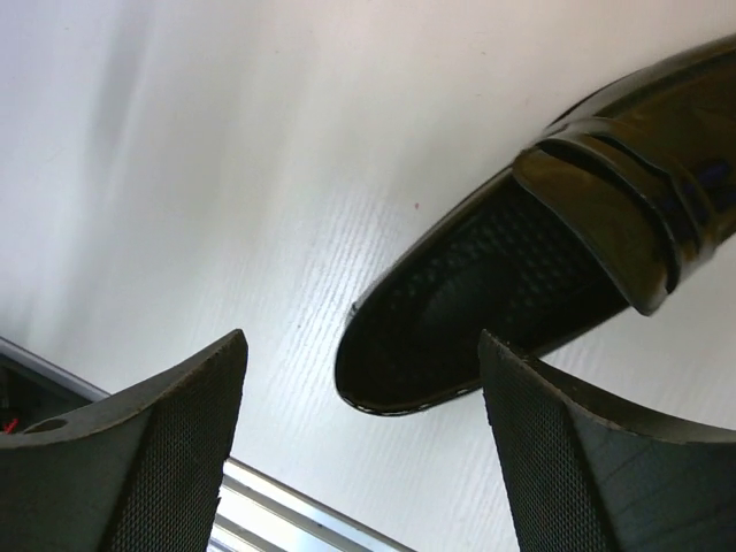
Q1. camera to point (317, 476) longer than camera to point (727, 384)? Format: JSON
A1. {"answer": true}

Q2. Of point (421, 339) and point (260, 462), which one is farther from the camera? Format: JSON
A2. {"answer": "point (260, 462)"}

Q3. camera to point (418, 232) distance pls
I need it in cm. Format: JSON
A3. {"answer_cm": 27.8}

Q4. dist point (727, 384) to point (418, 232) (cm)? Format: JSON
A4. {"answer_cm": 18.7}

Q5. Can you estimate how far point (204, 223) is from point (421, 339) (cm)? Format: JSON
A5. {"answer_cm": 17.2}

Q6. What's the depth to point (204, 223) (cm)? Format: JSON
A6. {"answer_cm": 31.4}

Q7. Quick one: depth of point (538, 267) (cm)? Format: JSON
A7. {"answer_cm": 23.8}

